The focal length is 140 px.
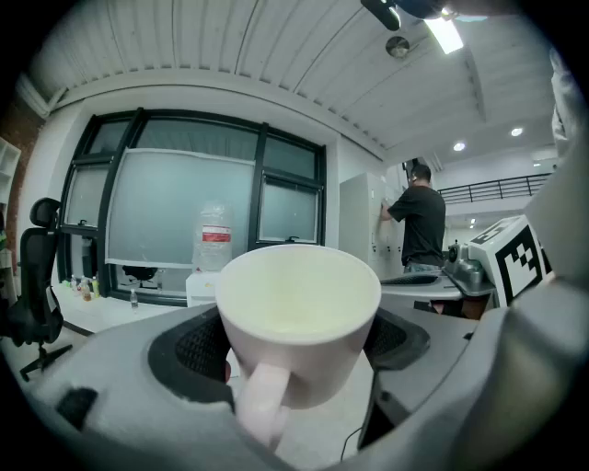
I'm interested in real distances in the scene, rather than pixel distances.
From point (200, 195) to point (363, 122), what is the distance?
232.7 cm

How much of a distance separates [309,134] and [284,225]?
1294 millimetres

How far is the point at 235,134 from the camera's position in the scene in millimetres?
1410

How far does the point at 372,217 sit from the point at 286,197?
981mm

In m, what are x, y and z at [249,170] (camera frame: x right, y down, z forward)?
(-0.507, -0.725, 1.446)

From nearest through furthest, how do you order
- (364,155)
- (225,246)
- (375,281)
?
(375,281) → (225,246) → (364,155)

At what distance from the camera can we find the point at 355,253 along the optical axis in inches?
52.18

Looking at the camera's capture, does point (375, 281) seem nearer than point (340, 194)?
Yes

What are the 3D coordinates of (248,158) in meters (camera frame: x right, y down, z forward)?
(-0.545, -0.906, 1.487)

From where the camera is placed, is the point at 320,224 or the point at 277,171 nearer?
the point at 277,171

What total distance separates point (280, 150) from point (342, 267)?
77.92 inches

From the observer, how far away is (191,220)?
1182mm

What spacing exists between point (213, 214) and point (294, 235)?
1039 millimetres

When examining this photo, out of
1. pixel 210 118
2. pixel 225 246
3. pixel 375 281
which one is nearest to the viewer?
pixel 375 281

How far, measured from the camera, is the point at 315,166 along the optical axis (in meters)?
1.942

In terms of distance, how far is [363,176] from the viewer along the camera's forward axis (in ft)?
4.145

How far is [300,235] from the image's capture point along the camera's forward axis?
1721mm

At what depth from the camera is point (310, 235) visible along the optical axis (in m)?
1.788

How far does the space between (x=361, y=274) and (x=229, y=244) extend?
92.0 centimetres

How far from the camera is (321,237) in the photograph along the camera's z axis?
5.796 ft

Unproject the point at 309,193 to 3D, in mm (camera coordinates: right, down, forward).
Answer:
(196, -548, 1797)

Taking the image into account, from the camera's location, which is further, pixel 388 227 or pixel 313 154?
pixel 313 154

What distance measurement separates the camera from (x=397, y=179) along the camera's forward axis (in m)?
2.267
